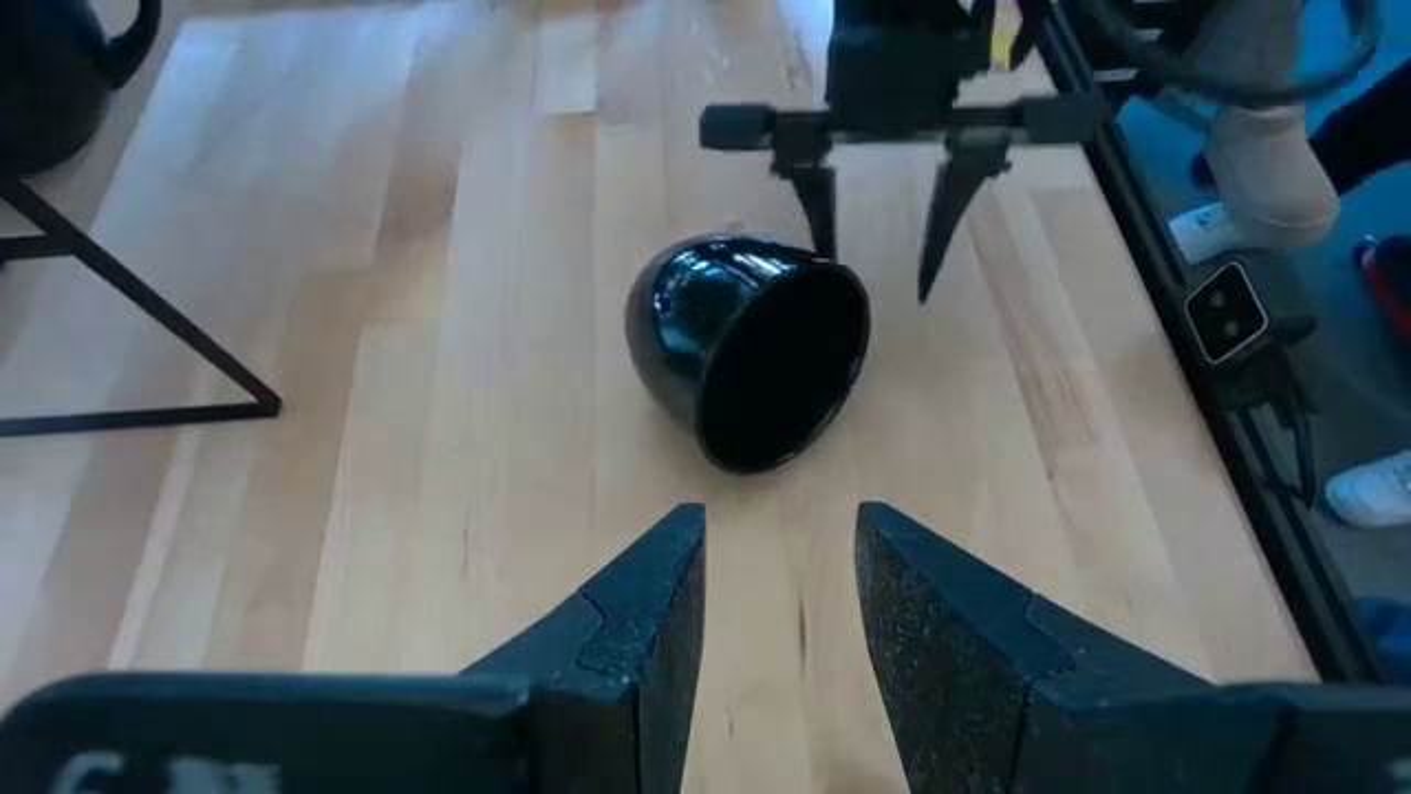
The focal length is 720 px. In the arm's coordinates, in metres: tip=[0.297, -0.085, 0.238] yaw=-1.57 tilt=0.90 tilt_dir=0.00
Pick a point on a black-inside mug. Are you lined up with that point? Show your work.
Black-inside mug: pixel (746, 309)
Spot straight below the gripper: (743, 736)
Gap right in the image ≈ 0.003 m
Gap up in the image ≈ 0.150 m
Image right, in the arm's axes = (cos(yaw), sin(yaw)) = (cos(-1.57), sin(-1.57)) = (0.001, -1.000)
Image up, in the arm's axes = (-sin(yaw), cos(yaw)) = (1.000, 0.001)
Move = gap right × image right + gap up × image up = 0.003 × (0.001, -1.000) + 0.150 × (1.000, 0.001) = (0.150, -0.003) m
New position = tip + move = (0.297, -0.085) + (0.150, -0.003) = (0.447, -0.088) m
Distance to move = √(0.150² + (-0.003)²) = 0.150 m
Lined up (within 0.02 m)? 0.150 ≥ 0.02, so no
